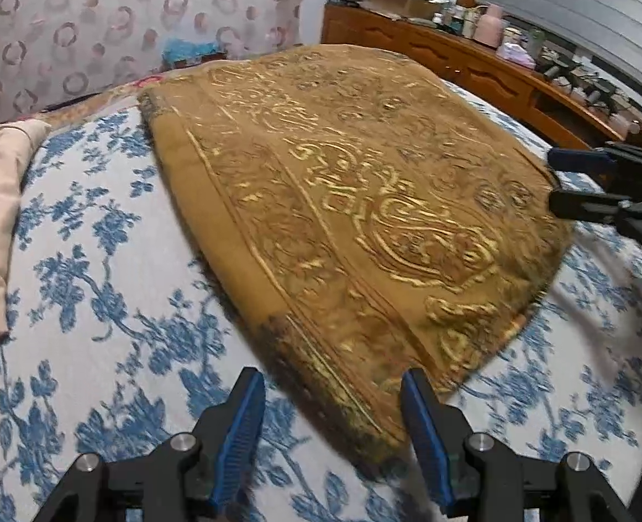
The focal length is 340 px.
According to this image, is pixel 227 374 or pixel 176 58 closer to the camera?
pixel 227 374

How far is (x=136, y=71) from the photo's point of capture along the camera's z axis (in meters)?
1.479

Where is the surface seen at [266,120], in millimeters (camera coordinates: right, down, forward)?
(-41, -104, 235)

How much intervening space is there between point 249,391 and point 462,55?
157.3 cm

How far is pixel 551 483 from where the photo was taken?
0.182 feet

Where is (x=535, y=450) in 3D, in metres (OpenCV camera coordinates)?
(0.096, 0.083, 0.112)

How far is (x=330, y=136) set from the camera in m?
0.220

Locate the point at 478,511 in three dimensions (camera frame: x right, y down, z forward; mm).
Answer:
(31, 49, 49)

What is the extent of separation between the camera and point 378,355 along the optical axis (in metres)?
0.125

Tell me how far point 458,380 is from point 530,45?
172.3 centimetres

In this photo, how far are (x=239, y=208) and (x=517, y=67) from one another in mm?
1423

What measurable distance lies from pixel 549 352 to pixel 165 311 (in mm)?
194

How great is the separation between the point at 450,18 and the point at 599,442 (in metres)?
1.988

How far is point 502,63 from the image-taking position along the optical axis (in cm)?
105.4

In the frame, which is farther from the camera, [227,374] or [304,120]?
[304,120]

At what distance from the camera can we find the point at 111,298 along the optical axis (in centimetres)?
14.2

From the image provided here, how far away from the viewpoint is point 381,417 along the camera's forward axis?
107 mm

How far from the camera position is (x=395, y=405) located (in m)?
0.112

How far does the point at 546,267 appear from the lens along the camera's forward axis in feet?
0.558

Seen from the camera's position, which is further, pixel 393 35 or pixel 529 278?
pixel 393 35

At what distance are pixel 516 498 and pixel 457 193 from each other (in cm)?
17.1

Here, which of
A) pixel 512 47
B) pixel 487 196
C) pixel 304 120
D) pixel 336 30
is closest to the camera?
pixel 487 196

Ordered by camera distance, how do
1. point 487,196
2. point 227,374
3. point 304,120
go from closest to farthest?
point 227,374 < point 487,196 < point 304,120
